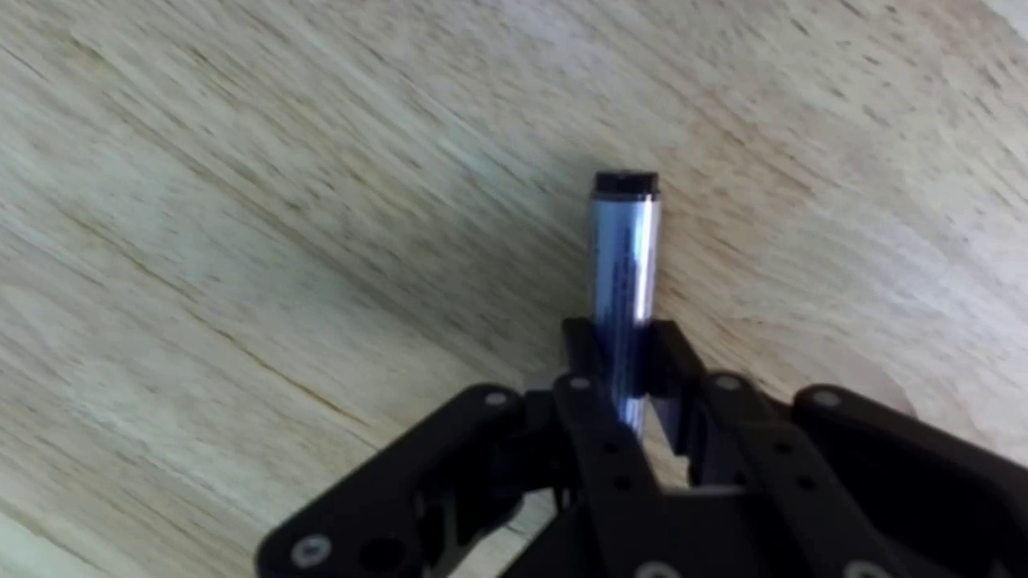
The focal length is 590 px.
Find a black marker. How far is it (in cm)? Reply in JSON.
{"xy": [625, 248], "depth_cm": 15.3}
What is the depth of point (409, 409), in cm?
18.8
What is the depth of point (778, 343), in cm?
17.7
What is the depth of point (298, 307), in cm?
18.1
